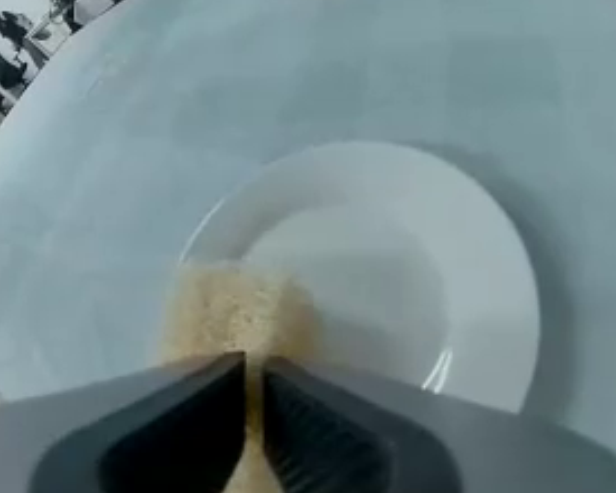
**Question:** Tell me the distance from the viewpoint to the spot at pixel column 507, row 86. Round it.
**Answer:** approx. 15 centimetres

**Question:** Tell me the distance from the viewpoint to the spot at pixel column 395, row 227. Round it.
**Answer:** approx. 14 centimetres

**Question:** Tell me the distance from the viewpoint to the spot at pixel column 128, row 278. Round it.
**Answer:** approx. 20 centimetres

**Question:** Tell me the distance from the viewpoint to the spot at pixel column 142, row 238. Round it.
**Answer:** approx. 21 centimetres

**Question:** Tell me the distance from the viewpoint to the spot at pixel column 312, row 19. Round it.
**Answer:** approx. 24 centimetres

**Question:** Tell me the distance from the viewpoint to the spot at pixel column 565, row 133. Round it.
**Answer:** approx. 13 centimetres

